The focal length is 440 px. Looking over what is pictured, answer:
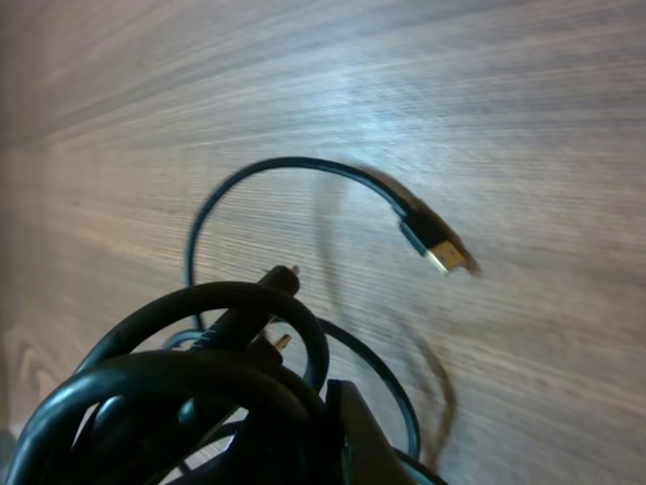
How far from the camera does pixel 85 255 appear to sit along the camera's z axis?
48.0cm

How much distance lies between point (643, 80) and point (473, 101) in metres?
0.059

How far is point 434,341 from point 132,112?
0.327m

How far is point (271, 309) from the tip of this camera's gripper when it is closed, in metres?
0.022

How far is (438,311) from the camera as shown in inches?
7.99

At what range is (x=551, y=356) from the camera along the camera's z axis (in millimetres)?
173

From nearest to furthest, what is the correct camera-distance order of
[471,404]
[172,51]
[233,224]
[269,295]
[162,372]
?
[162,372] < [269,295] < [471,404] < [233,224] < [172,51]

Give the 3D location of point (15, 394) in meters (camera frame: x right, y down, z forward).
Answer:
(-0.543, 0.267, 0.753)

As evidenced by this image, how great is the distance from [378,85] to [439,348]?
12.9 cm

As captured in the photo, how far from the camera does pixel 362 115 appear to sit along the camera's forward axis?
22.2 centimetres

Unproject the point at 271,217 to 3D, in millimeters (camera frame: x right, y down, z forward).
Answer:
(-33, -16, 273)

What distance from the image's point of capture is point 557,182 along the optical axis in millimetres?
166

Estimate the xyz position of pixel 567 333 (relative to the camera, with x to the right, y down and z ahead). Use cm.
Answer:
(9.4, 3.5, 16.8)

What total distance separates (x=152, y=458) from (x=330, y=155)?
180 millimetres

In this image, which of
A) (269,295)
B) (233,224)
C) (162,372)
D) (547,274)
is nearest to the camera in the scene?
(162,372)

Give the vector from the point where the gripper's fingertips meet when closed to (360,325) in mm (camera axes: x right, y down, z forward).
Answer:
(22, 9, 139)

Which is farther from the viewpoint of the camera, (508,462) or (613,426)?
(508,462)

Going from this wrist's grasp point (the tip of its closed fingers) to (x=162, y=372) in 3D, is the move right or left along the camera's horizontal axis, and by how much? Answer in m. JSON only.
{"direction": "left", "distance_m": 0.027}

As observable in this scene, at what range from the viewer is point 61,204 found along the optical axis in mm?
520

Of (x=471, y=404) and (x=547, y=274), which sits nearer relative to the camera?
(x=547, y=274)

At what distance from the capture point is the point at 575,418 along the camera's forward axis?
0.553 ft

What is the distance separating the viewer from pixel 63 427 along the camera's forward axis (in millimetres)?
80

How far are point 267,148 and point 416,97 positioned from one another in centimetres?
10.5

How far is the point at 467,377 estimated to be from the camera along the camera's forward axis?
0.196 metres

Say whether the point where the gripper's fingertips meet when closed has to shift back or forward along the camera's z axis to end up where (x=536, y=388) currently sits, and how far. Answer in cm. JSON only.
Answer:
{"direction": "forward", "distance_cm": 8.3}
